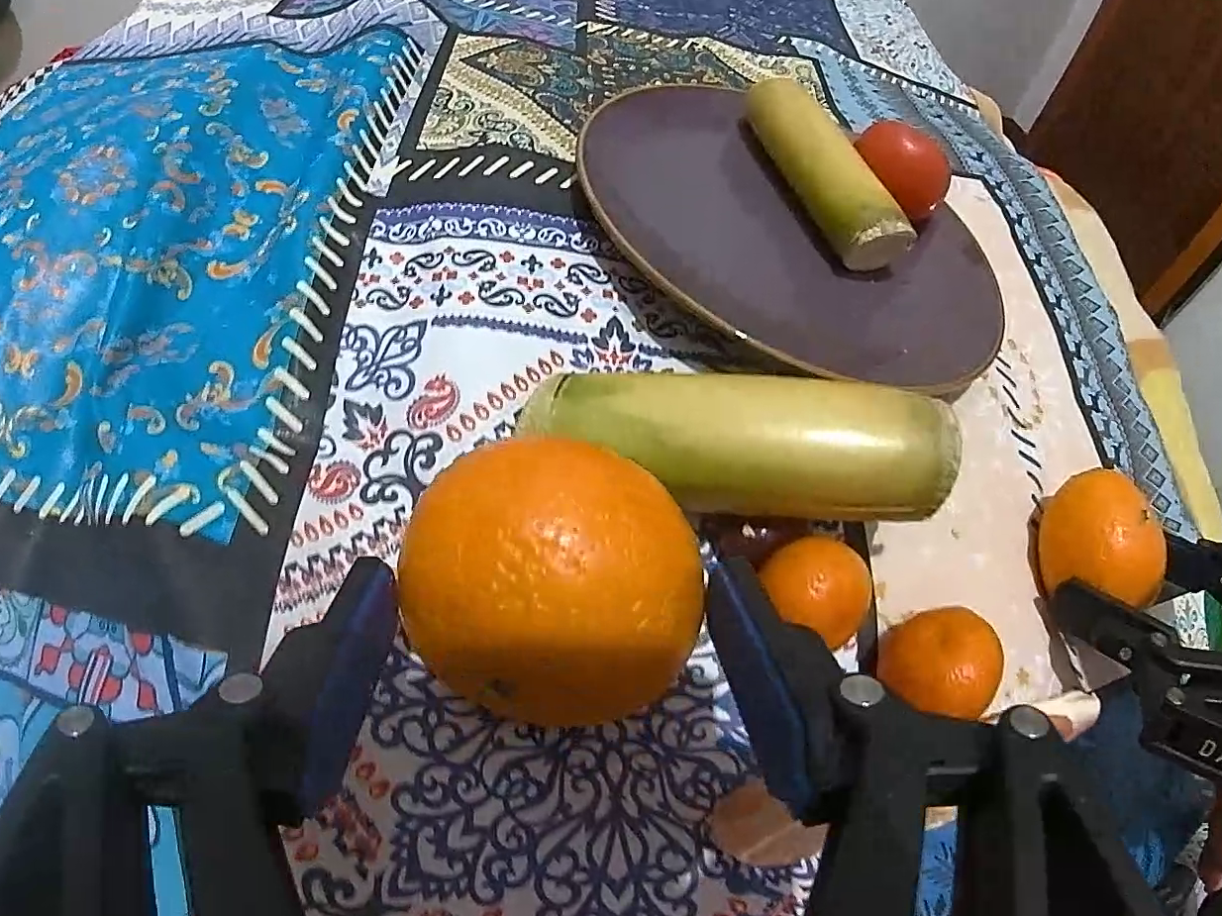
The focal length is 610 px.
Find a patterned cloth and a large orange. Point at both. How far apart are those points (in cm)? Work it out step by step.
Patterned cloth: at (91, 291), depth ≈ 16.1 cm
Large orange: at (552, 578), depth ≈ 8.8 cm
Offset across the image ≈ 17.2 cm
Depth offset = 16.1 - 8.8 = 7.3 cm
Total distance = √(offset across the image² + depth offset²) = √(17.2² + 7.3²) = 18.7 cm
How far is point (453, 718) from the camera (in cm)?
13.0
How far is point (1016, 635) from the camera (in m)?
0.152
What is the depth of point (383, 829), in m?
0.107
